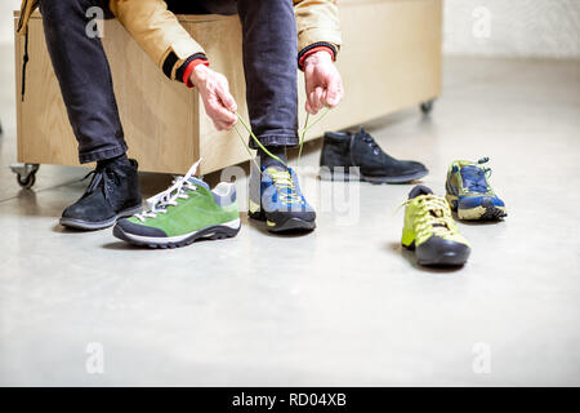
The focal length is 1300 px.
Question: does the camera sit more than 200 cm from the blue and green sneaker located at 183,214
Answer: Yes

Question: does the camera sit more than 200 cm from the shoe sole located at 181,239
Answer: Yes

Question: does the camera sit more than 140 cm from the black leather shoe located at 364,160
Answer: Yes

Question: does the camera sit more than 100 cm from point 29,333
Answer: Yes

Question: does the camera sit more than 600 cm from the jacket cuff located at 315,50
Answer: No

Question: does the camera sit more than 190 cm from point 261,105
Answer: Yes

